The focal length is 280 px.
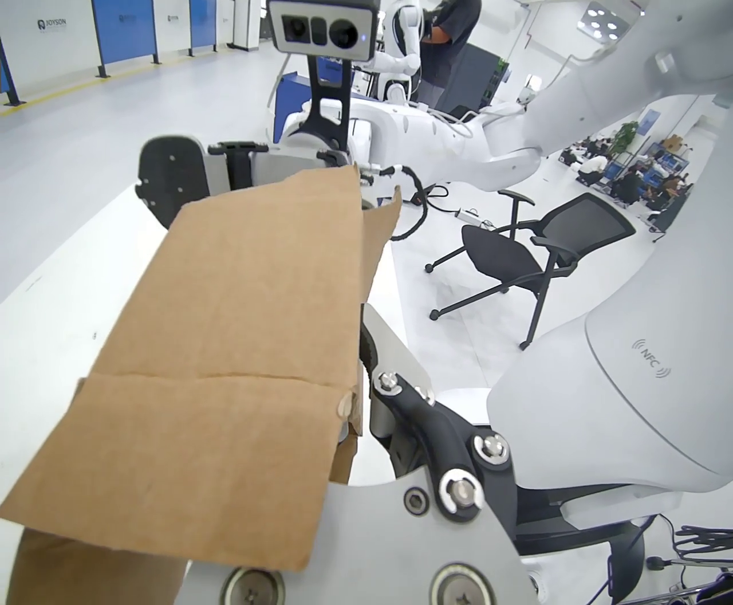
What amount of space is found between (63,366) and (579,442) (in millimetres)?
593

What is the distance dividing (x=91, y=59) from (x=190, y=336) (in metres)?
4.981

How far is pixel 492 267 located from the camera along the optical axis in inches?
52.20

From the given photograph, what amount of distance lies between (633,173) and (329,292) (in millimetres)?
6549

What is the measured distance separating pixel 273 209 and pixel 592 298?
9.942ft

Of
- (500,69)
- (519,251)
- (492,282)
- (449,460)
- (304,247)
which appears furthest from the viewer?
(500,69)

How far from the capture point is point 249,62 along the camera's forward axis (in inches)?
199.24

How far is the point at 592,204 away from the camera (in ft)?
4.360

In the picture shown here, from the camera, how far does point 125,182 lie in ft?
5.694

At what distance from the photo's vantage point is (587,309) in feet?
7.048

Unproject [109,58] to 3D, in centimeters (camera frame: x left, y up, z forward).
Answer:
(305.9, 310.5, 298.7)

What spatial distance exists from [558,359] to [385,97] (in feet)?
8.241

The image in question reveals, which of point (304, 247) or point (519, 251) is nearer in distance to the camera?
point (304, 247)

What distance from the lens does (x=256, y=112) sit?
3292 mm

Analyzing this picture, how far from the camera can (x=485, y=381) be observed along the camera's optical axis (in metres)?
1.378

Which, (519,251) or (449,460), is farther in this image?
(519,251)

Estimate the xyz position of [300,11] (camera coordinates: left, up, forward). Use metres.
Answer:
(0.032, 0.171, 0.146)

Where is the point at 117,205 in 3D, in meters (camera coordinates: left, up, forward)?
(0.473, 0.206, 0.515)

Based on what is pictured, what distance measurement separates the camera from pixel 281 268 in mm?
90

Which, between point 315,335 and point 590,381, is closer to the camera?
point 315,335

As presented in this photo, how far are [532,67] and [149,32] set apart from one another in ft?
20.325

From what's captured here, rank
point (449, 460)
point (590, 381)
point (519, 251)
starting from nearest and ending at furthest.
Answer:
point (449, 460) → point (590, 381) → point (519, 251)

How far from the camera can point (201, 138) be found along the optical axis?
243.5 centimetres
